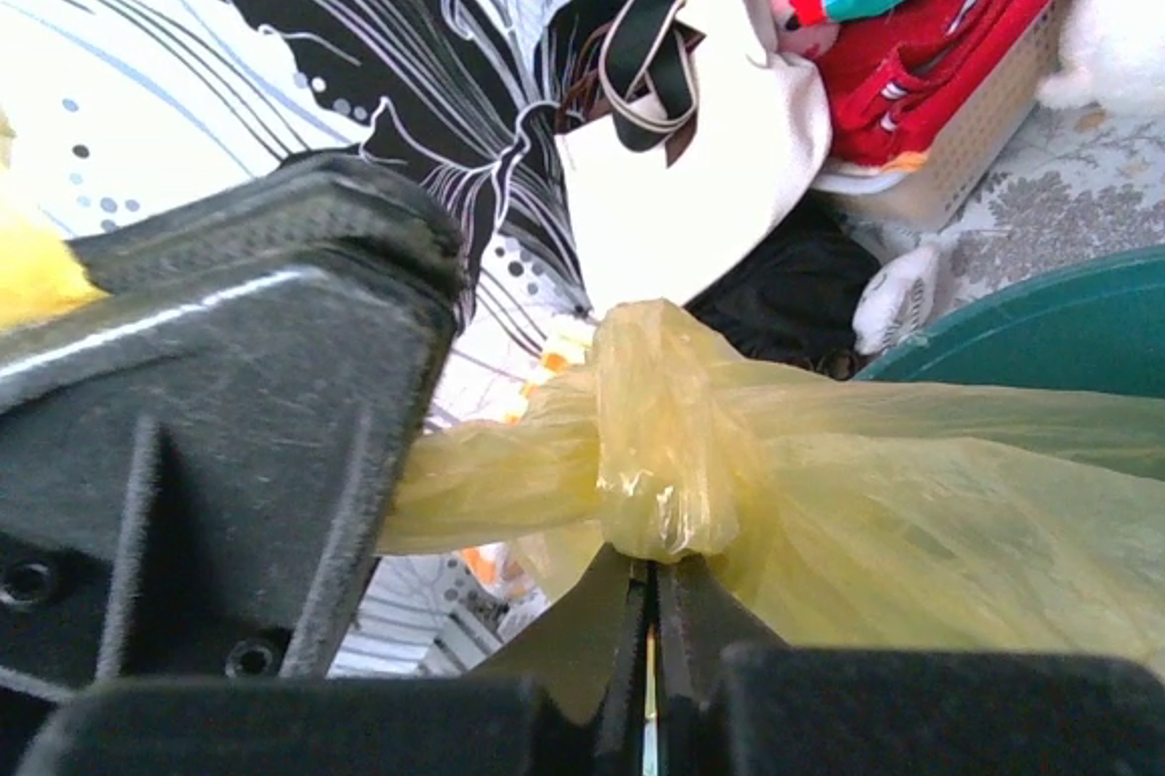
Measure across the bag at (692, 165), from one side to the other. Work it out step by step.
Physical size ≈ 20.9 cm
Edges: (606, 38), (749, 248)
Size in the image = √((749 - 606)² + (248 - 38)²) = 254 px
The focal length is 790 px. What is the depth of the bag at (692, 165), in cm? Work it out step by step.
Distance from the camera = focal length · physical size / size in the image = 790 · 20.9 / 254 = 65.0 cm
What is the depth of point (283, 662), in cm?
10.7
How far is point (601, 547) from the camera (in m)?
0.12
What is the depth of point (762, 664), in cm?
3.6
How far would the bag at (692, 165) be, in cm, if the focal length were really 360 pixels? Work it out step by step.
Distance from the camera = focal length · physical size / size in the image = 360 · 20.9 / 254 = 29.6 cm
